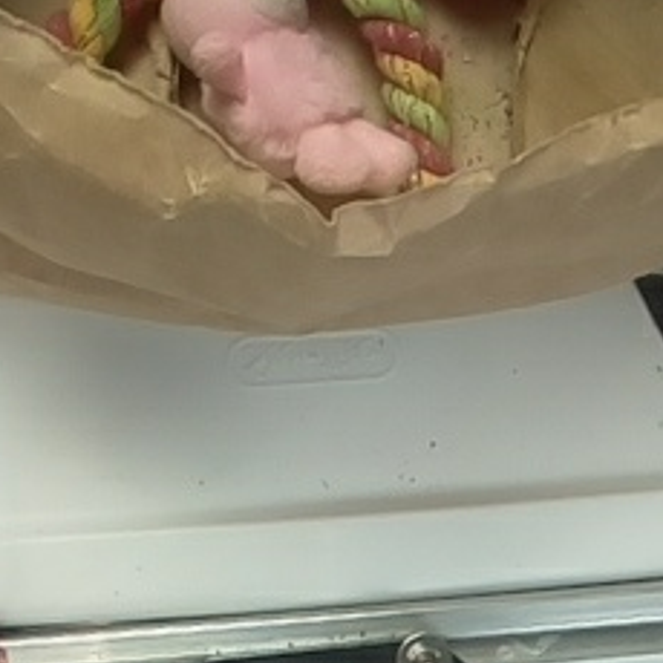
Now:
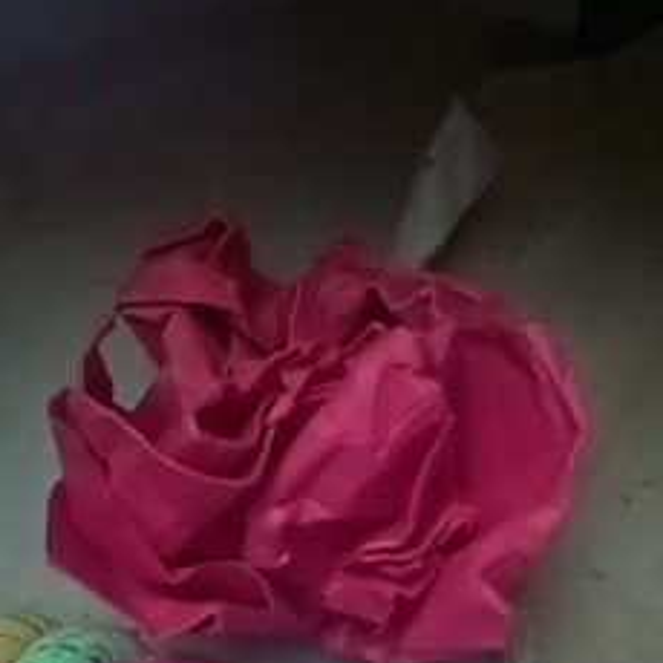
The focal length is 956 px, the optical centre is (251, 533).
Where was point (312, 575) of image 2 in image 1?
out of view
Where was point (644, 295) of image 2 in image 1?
out of view
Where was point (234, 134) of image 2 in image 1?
out of view
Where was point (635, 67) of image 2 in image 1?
out of view
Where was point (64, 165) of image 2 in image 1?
out of view
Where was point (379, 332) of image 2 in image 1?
out of view
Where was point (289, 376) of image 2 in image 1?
out of view
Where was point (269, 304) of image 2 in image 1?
out of view
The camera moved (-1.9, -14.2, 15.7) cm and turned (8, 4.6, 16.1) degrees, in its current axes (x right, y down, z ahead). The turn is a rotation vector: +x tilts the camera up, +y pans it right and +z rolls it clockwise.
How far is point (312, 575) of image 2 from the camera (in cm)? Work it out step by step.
Match in image 1: out of view, so can't triangulate
Depth by eye ≈ 11.2 cm
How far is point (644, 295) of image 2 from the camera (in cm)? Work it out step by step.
Match in image 1: out of view, so can't triangulate
Depth by eye ≈ 14.5 cm
